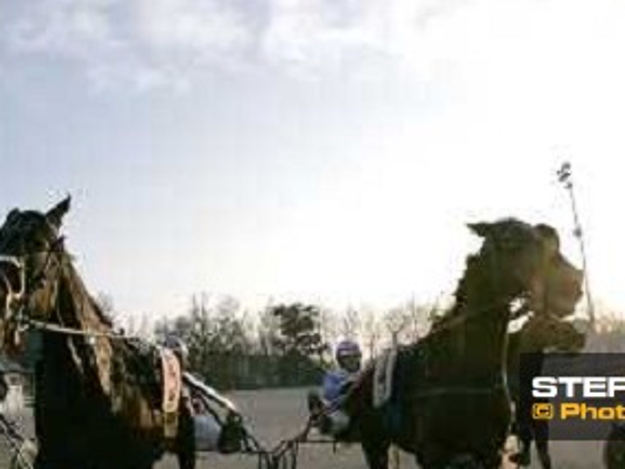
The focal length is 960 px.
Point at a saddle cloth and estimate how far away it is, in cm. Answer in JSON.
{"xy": [169, 389], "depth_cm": 468.0}
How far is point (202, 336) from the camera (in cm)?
453.2
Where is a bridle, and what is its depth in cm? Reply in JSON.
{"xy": [18, 283], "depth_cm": 418.2}
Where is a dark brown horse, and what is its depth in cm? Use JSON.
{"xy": [75, 402], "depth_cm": 486.5}
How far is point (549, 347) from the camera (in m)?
4.790
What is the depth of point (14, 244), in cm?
419.3
